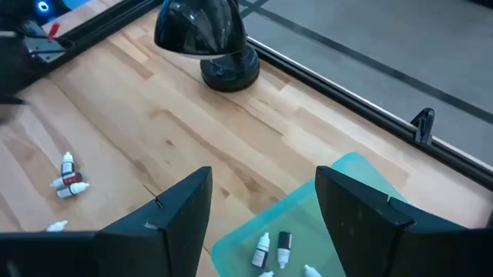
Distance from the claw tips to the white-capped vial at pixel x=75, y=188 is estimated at 431 mm.
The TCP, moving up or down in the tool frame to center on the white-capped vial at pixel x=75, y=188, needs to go 171 mm down.
